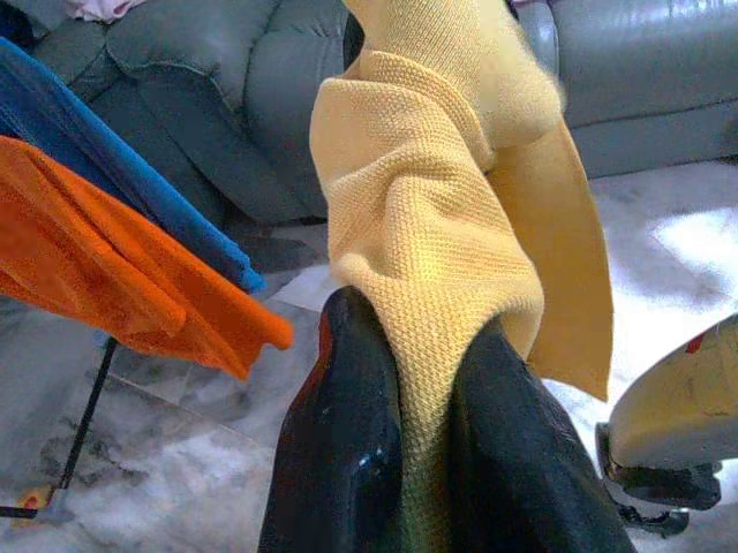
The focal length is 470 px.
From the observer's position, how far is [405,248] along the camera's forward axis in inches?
3.26

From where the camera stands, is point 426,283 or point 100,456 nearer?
point 426,283

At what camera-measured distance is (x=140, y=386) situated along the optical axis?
3.426ft

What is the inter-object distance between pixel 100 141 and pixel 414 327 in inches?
24.94

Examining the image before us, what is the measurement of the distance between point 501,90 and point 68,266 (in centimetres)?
64.2

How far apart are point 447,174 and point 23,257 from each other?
2.123 ft

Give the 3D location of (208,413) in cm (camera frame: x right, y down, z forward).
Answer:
(-34.1, 28.0, 96.7)

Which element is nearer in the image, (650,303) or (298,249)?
(650,303)

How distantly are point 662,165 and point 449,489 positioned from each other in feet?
3.792

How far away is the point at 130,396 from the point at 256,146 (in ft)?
2.024

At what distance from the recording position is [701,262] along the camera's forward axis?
0.893 metres

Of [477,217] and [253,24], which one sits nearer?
[477,217]

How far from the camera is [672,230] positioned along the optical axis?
940 mm

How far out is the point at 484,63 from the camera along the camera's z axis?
0.387ft

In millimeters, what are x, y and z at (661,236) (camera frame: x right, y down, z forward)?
(579, -82, 938)

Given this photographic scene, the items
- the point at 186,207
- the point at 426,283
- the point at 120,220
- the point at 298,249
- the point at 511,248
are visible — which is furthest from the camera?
the point at 298,249

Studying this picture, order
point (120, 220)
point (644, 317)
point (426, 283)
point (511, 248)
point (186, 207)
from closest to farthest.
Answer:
point (426, 283) → point (511, 248) → point (120, 220) → point (186, 207) → point (644, 317)

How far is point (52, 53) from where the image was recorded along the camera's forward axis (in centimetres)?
85.3

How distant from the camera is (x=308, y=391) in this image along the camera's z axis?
0.061 metres

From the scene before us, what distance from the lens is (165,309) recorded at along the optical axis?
0.613 meters

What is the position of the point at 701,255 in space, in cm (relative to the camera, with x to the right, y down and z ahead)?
(63.5, -4.4, 90.2)

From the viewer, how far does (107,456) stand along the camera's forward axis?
3.174 ft

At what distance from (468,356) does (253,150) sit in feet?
3.165
